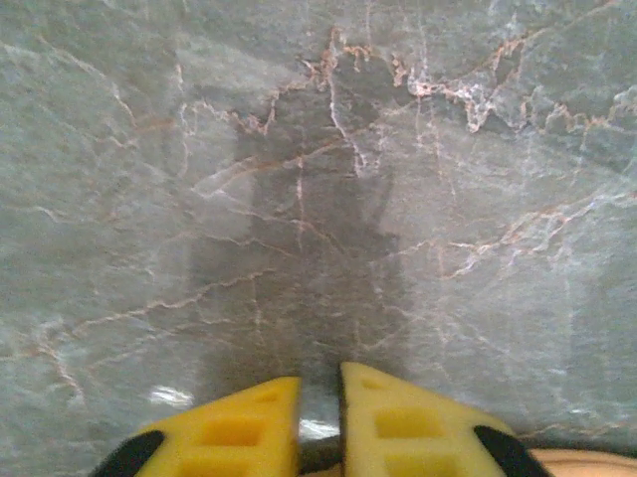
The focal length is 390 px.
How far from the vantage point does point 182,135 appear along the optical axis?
8.0 centimetres

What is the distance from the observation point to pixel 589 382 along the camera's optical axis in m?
0.097

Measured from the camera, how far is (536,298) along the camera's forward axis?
0.091m

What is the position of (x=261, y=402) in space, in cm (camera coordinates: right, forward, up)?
(-1.0, 7.3, -3.1)

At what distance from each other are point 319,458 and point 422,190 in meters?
0.072

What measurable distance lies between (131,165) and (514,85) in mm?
80

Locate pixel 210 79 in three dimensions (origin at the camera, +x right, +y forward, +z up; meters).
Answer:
(-0.021, 0.077, 0.032)

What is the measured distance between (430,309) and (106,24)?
0.090 m

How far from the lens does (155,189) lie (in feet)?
0.270

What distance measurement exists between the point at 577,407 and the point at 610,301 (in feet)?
0.096

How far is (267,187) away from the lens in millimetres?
83

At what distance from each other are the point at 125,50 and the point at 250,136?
29 mm

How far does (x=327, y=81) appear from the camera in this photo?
7.8 cm

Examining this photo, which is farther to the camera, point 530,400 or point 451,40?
point 530,400

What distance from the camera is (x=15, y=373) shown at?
0.301ft

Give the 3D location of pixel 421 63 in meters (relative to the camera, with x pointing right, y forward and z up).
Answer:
(0.022, 0.078, 0.035)

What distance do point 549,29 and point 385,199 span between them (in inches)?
1.82

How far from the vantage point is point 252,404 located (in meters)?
0.072

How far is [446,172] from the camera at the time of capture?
0.083 m
